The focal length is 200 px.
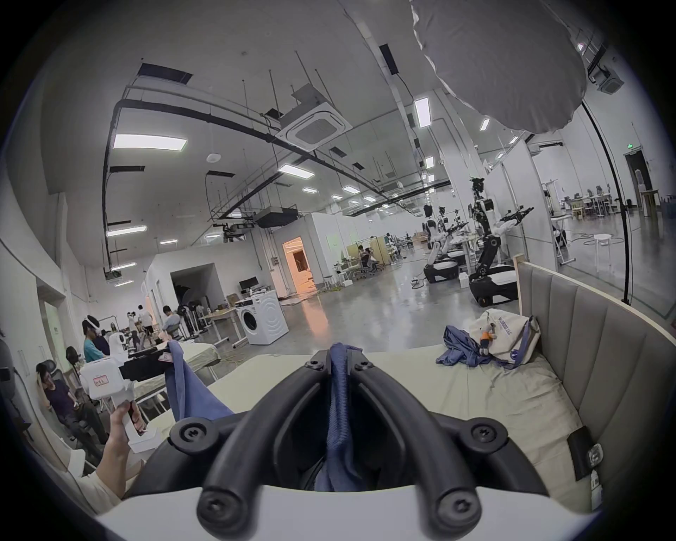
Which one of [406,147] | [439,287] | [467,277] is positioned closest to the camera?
[467,277]

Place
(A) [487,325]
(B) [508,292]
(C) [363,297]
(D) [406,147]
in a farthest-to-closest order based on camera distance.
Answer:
(D) [406,147] → (C) [363,297] → (B) [508,292] → (A) [487,325]

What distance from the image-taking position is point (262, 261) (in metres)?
7.679

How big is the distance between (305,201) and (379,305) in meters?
5.773

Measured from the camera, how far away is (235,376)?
4.080 ft

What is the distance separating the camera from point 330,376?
8.8cm

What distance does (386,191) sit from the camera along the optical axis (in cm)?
745.8

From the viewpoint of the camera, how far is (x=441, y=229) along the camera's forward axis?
12.287 ft

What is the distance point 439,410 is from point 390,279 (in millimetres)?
5099

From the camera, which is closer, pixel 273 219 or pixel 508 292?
pixel 508 292

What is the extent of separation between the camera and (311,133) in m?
2.952

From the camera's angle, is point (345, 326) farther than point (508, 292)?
Yes

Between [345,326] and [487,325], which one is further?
[345,326]

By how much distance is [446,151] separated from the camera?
15.244 feet

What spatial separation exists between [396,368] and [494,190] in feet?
12.086

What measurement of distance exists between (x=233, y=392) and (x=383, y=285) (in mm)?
4562

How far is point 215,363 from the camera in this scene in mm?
1792

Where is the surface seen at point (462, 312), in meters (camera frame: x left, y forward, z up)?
(-1.546, 2.157, -0.517)

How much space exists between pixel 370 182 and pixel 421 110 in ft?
15.572

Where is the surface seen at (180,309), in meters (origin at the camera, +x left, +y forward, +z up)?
(5.026, 5.063, -1.217)

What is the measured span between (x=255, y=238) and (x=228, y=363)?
590.6cm

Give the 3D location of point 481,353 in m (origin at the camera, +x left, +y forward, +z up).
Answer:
(-0.638, 0.697, -0.366)

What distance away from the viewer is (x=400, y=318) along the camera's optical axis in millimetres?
2748
